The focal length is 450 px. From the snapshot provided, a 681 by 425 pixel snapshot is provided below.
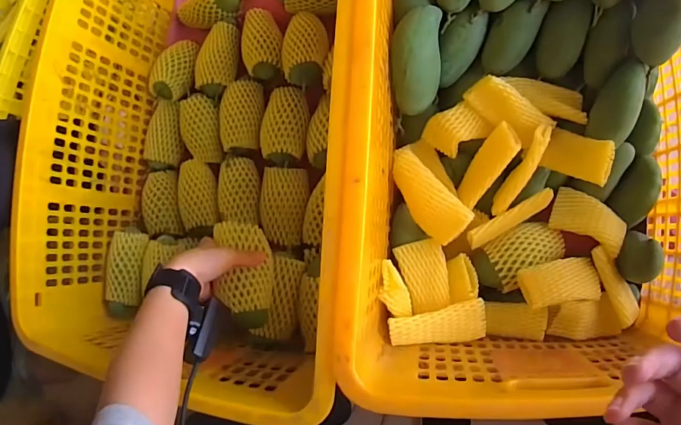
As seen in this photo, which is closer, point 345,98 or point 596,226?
point 345,98

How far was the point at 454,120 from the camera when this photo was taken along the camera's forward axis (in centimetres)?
49.9

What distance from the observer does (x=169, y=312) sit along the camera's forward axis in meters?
0.359

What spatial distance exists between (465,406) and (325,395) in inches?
4.51

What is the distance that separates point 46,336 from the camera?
446 mm

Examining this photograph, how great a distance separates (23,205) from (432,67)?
0.515m

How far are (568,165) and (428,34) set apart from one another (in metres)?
0.224

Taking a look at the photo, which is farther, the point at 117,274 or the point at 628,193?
the point at 117,274

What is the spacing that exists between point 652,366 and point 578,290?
1.179 feet

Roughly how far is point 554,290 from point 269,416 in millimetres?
333

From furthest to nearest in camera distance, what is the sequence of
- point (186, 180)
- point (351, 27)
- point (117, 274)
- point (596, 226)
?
point (186, 180)
point (117, 274)
point (596, 226)
point (351, 27)

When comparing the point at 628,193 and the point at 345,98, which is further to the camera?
the point at 628,193

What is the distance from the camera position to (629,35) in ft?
1.423

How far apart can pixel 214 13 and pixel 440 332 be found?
0.568m

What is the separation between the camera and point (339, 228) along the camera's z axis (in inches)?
14.15

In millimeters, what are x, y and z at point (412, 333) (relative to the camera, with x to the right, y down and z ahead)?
(79, 133, 481)

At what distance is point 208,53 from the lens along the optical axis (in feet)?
2.120

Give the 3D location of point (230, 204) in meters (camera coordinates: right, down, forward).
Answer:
(-0.159, -0.010, 0.641)

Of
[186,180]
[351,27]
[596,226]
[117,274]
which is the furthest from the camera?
[186,180]

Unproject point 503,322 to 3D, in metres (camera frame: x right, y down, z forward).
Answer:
(0.202, 0.140, 0.527)

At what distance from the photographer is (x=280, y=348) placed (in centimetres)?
55.8

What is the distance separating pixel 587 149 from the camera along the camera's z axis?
0.463 m

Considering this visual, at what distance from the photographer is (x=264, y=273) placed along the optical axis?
52.1 cm
